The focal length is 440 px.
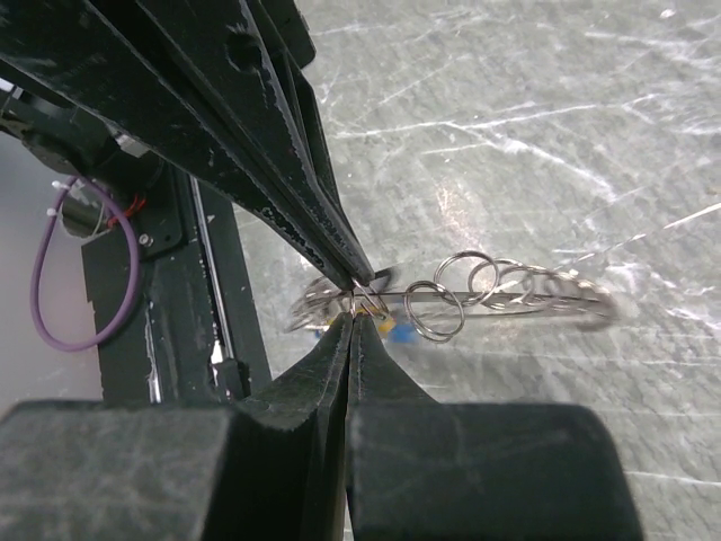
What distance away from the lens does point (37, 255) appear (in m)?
0.459

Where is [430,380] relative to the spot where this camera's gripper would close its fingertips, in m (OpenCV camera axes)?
(0.053, 0.067, 0.189)

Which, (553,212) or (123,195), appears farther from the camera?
(123,195)

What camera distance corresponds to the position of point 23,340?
1.423 feet

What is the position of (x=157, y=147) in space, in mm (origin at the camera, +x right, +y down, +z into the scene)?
(-52, -30, 108)

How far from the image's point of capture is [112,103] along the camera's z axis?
9.8 cm

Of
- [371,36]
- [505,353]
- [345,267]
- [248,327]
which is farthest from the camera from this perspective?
[371,36]

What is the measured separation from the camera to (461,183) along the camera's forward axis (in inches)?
15.06

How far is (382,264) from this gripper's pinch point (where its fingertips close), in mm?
229

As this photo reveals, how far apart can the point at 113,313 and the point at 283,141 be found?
0.378m

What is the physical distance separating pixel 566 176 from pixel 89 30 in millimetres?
354

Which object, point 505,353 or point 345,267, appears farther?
point 505,353

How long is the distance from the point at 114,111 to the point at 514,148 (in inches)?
13.54

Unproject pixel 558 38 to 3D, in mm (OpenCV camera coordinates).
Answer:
(175, -212, 406)

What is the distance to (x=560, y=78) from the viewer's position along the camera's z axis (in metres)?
0.393

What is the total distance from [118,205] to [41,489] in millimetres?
473

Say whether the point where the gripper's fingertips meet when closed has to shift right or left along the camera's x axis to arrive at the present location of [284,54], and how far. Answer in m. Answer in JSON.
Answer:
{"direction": "left", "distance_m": 0.021}

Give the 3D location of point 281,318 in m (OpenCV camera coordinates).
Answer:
(-0.075, 0.043, 0.382)

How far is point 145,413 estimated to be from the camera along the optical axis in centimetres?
3.4

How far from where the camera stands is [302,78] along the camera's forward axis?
160 millimetres

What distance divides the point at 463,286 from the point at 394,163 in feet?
0.430

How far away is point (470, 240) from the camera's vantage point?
36.5 cm

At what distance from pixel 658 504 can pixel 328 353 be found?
29.4 centimetres

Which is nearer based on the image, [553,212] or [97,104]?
[97,104]

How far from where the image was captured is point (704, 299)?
312mm

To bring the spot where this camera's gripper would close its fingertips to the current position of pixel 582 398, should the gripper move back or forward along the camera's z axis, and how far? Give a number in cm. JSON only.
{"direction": "forward", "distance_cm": 16.1}

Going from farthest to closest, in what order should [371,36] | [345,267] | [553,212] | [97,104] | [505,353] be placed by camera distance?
1. [371,36]
2. [553,212]
3. [505,353]
4. [345,267]
5. [97,104]
